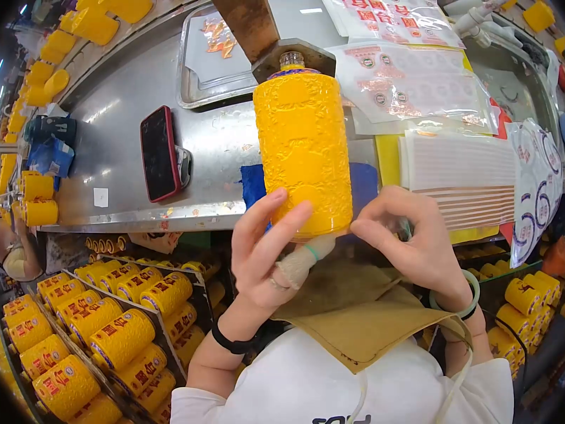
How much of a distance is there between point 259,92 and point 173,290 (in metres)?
0.518

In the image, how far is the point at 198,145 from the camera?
1.091 feet

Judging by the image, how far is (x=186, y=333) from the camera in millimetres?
547

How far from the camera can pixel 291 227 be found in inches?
6.71

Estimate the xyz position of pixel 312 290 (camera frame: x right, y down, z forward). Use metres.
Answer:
(0.050, 0.130, 0.341)

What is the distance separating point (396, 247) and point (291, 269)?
97mm

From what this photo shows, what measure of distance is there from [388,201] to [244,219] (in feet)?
0.441

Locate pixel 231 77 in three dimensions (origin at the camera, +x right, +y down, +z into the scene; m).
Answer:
(-0.090, -0.230, 0.314)

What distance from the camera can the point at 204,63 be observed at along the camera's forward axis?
311 mm

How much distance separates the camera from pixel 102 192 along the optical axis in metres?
0.395

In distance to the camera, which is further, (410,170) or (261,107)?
(410,170)

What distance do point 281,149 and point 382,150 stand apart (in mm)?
180

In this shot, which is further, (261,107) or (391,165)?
(391,165)

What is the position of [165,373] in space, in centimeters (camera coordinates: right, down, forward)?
(-30.3, 41.9, 38.1)

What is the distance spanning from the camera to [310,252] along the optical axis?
180 mm

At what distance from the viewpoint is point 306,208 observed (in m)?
0.171

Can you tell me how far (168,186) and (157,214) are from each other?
7.3 centimetres

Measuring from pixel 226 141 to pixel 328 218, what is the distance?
0.220 metres

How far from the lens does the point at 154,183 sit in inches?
13.20

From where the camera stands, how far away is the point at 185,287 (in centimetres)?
53.9
